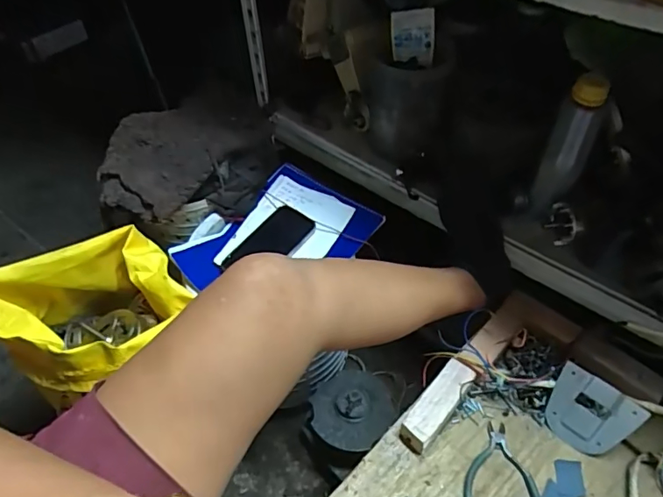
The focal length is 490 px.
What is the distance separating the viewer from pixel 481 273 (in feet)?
2.599

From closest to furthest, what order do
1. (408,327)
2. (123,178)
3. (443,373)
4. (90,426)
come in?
(90,426) < (408,327) < (443,373) < (123,178)

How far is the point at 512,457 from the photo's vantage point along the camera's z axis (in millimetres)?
617

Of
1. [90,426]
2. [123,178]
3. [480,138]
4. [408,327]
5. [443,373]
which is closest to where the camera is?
[90,426]

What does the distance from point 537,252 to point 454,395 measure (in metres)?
0.257

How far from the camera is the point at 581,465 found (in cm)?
60.9

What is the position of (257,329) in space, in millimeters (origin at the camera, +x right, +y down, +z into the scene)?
(-65, 70, 424)

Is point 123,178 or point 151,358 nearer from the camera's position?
point 151,358

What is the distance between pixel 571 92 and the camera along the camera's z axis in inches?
26.17

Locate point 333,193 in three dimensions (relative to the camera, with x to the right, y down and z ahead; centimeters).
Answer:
(0.3, -10.0, 88.5)

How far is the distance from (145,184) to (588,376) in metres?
0.725

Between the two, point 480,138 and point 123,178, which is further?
point 123,178

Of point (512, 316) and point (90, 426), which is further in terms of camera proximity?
point (512, 316)

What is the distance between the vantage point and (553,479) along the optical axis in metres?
0.601

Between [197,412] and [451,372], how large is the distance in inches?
14.92

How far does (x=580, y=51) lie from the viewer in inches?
32.18

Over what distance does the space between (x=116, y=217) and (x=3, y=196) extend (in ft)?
2.799

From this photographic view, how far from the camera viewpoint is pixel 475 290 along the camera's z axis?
0.696 meters

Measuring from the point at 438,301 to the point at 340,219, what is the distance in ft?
0.918

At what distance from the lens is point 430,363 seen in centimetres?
69.5

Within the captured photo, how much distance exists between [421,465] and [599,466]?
0.720 feet

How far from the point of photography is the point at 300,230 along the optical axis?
0.837 m

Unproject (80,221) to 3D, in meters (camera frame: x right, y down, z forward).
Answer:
(-0.783, -0.085, 1.518)
